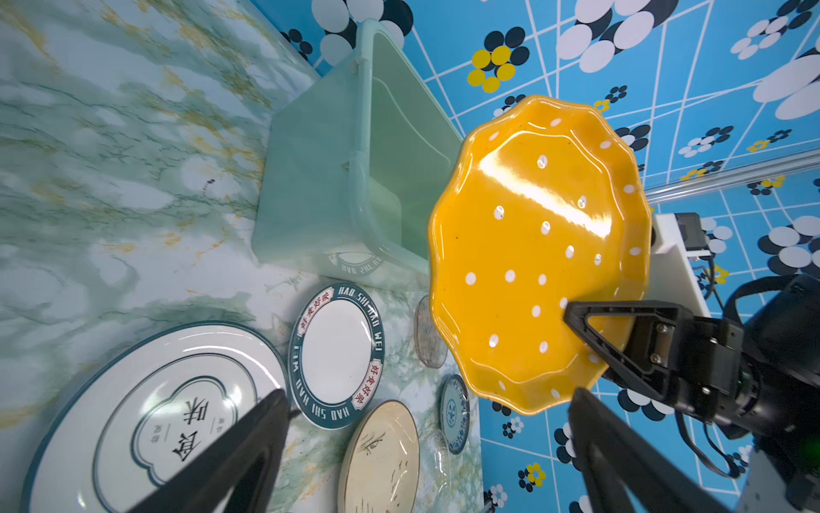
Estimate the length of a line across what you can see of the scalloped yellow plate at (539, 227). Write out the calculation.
True size ≈ 19.2 cm
Opposite edges: (476, 393), (600, 115)
Apparent size = sqrt((600 - 476)^2 + (393 - 115)^2) = 304 px
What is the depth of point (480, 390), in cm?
17.9
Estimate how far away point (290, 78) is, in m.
0.445
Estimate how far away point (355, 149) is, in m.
0.245
